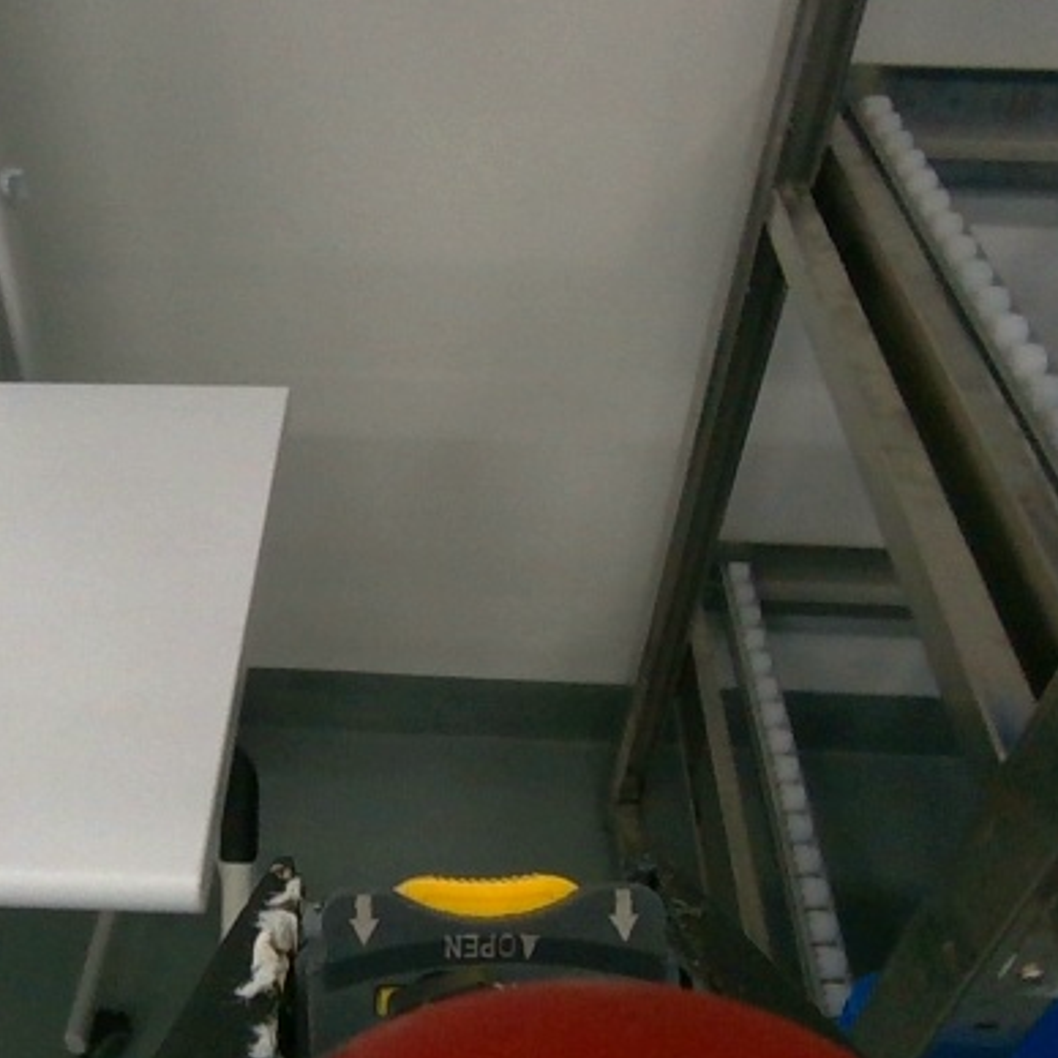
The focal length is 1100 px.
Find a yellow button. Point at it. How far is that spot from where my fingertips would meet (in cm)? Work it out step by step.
Where the fingertips would meet: at (468, 899), depth ≈ 10.0 cm
Yellow button: at (519, 895), depth ≈ 9.6 cm
Ahead = object depth - fingertip depth = 9.6 - 10.0 = -0.4 cm
Right of the fingertips ≈ 0.4 cm
Down from the fingertips ≈ -0.1 cm
Total distance = √(ahead² + right² + down²) = √((-0.4)² + 0.4² + (-0.1)²) = 0.6 cm
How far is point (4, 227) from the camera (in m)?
0.855
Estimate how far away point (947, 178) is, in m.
1.057
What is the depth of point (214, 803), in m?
0.561
